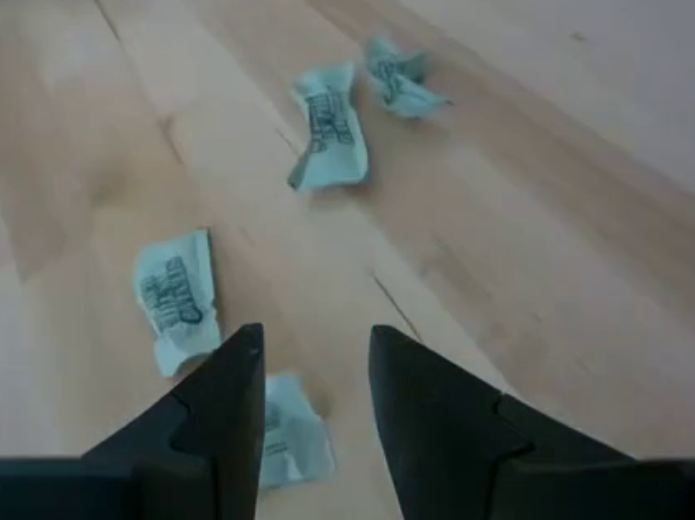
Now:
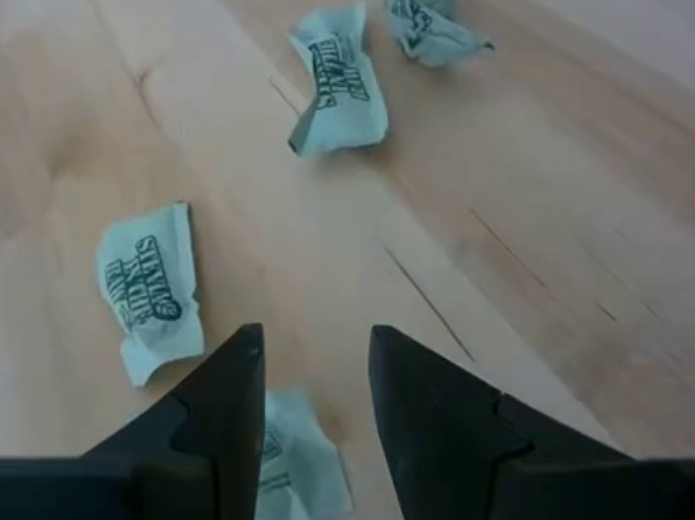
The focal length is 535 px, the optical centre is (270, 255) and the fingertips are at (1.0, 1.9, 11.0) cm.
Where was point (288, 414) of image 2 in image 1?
[285, 395]
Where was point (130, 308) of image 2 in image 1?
[162, 314]
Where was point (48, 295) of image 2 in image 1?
[93, 305]
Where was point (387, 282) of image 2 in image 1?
[368, 294]
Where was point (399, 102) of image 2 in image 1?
[378, 147]
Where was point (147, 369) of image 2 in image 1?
[175, 363]
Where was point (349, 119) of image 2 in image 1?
[338, 161]
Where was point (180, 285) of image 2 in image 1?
[201, 296]
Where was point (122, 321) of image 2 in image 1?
[155, 325]
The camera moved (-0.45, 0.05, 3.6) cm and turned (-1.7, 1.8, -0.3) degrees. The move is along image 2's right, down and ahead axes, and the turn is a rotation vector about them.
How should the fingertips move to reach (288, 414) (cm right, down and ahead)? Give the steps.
Same point in image 1: (285, 395)
Lens distortion: small
Corrected for the turn = (285, 395) rotated by (1.7, -1.8, 0.3) degrees = (267, 378)
Shift in y = 378 − 414 = -36 px
Pixels from centre = 378 − 255 = 123 px
Depth = (focal length × move down − pixels from centre × move ahead) / shift = (535 × 0.05 − 123 × 3.6) / (-36) = (26.75 − 442.8) / (-36) = -416.05 / (-36) = 11.6 cm
Right of the camera = (x − centre x) × depth / focal length = (288 − 270) × 11.6 / 535 = 0.4 cm
Down from the camera = (y − centre y) × depth / focal length = (414 − 255) × 11.6 / 535 = 3.4 cm
Offset = (right, down, depth) − fingertips = (0.4, 3.4, 11.6) − (1.0, 1.9, 11.0) = (-0.6, 1.5, 0.6) cm
Would the fingertips close on that exact spot? maybe
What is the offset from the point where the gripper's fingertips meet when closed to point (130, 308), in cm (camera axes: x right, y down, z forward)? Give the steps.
Same point in image 1: (162, 314)
Lens distortion: small
Corrected for the turn = (162, 314) rotated by (1.7, -1.8, 0.3) degrees = (144, 298)
Shift in x = 144 − 130 = 14 px
Pixels from centre = 144 − 270 = -126 px
Depth = (focal length × move right − pixels from centre × move ahead) / shift = (535 × (-0.45) − (-126) × 3.6) / 14 = (-240.75 − (-453.6)) / 14 = 212.85 / 14 = 15.2 cm
Right of the camera = (x − centre x) × depth / focal length = (130 − 270) × 15.2 / 535 = -4.0 cm
Down from the camera = (y − centre y) × depth / focal length = (308 − 255) × 15.2 / 535 = 1.5 cm
Offset = (right, down, depth) − fingertips = (-4.0, 1.5, 15.2) − (1.0, 1.9, 11.0) = (-5.0, -0.4, 4.2) cm
Would the fingertips close on that exact spot? no
